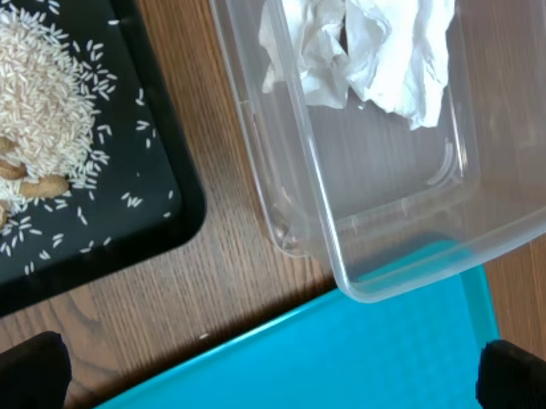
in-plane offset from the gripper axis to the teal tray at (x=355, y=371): 2.6 inches right / 8.2 inches down
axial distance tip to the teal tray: 7.4 inches
